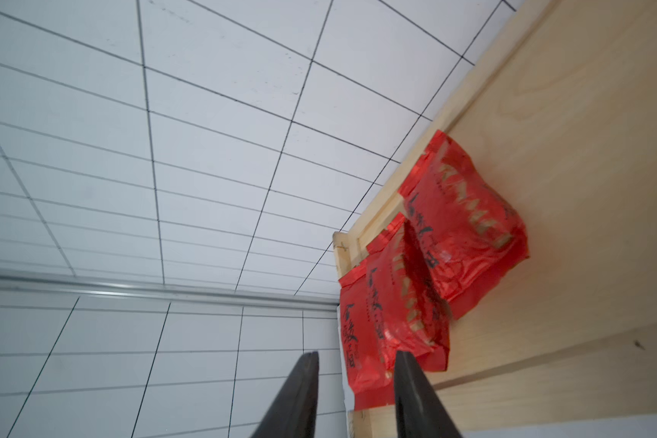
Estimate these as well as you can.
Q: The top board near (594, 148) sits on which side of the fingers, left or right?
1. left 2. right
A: 2
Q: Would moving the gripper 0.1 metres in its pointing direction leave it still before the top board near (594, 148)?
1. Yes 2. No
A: 2
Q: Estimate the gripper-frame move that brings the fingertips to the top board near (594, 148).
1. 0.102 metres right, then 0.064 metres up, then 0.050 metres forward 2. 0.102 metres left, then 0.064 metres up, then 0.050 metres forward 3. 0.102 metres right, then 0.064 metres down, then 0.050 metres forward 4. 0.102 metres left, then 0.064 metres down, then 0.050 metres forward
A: 1
